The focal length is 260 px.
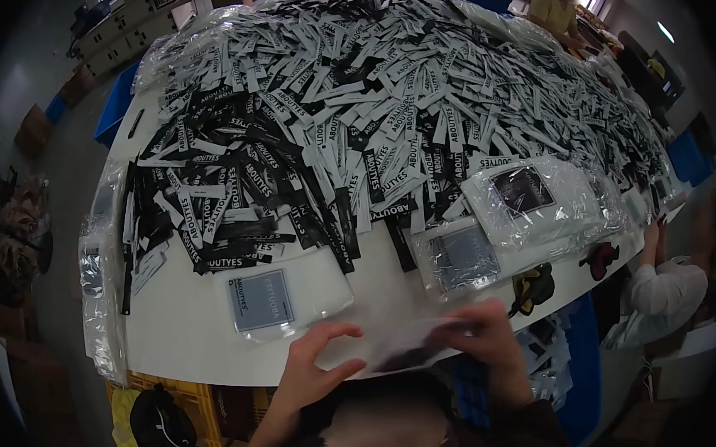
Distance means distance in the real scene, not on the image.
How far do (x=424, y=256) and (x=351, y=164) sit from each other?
213 mm

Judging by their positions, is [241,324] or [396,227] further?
[396,227]

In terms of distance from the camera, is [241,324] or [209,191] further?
[209,191]

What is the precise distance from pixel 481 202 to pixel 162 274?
1.913 feet

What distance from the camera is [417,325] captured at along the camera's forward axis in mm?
383

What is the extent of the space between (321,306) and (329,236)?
112 millimetres

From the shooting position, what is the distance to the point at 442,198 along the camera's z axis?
0.44 meters

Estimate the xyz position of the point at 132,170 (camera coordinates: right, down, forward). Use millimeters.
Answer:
(-523, -120, 408)

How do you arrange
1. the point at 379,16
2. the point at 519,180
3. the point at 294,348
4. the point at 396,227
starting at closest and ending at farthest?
the point at 294,348
the point at 519,180
the point at 396,227
the point at 379,16

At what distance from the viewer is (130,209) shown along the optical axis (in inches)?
15.01

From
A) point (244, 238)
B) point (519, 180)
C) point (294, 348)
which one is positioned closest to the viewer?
point (294, 348)

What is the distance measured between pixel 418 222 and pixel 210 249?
1.193ft

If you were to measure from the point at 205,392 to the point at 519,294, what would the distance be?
2.125 feet

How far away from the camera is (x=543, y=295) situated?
0.39m

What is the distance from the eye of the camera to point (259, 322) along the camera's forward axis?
0.36 m

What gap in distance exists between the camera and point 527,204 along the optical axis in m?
0.33

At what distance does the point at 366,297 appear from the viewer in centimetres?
39.9

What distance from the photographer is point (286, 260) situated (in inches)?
15.82

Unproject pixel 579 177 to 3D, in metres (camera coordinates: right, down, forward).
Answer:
(0.418, -0.083, 0.337)

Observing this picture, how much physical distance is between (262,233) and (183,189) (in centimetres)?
20.2

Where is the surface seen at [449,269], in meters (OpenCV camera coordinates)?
(0.142, 0.071, 0.375)

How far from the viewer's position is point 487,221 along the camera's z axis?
1.151ft
